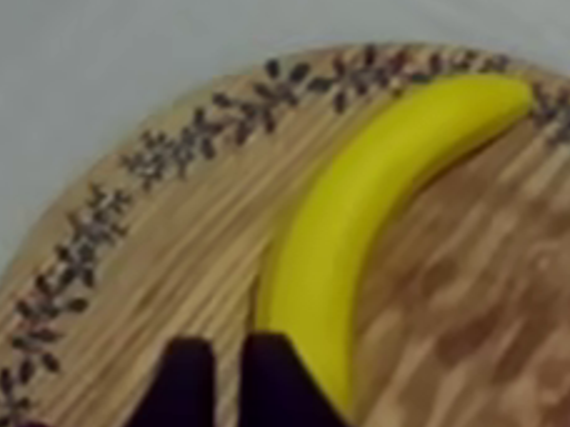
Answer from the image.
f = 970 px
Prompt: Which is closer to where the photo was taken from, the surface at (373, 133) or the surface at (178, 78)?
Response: the surface at (373, 133)

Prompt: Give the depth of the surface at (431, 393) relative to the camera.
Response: 0.346 metres

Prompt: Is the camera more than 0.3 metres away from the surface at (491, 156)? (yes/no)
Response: yes

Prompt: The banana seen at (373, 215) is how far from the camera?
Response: 0.341 metres

